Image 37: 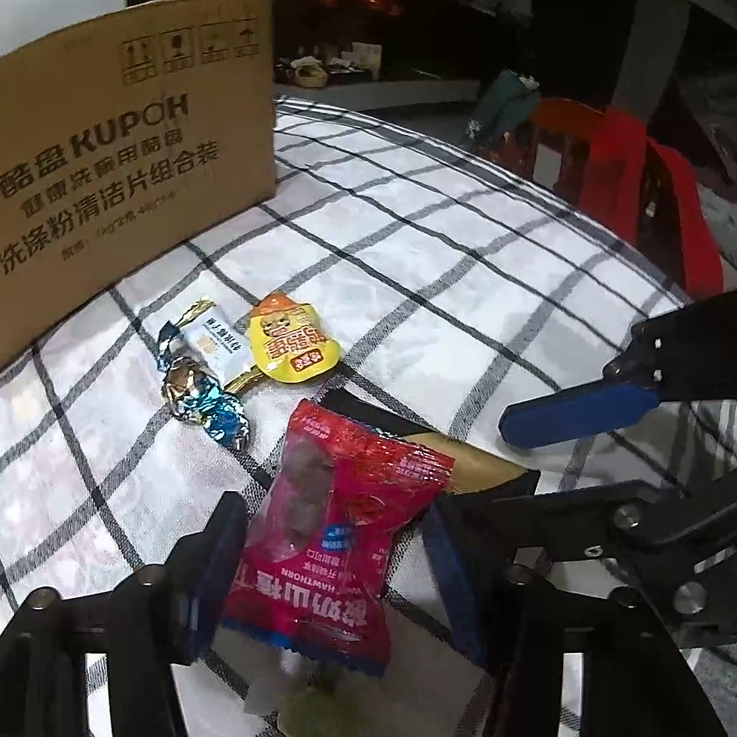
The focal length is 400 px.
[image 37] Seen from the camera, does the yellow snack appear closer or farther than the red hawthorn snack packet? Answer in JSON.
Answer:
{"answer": "farther"}
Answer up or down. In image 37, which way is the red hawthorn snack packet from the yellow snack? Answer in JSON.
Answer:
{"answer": "down"}
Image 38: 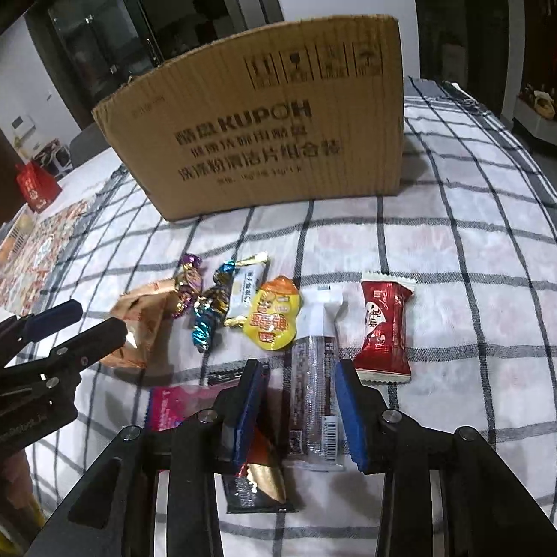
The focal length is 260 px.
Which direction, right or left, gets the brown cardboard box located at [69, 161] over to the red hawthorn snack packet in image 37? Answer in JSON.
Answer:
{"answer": "right"}
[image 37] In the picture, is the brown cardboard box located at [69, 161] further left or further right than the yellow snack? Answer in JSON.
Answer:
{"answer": "left"}
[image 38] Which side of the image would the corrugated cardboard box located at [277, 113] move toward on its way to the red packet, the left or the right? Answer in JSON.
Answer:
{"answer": "right"}
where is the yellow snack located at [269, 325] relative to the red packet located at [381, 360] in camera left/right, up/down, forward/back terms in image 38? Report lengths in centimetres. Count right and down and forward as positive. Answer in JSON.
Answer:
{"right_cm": -6.1, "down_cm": -1.7, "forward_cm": 1.9}
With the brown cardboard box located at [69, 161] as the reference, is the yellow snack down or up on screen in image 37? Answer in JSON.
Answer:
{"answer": "down"}
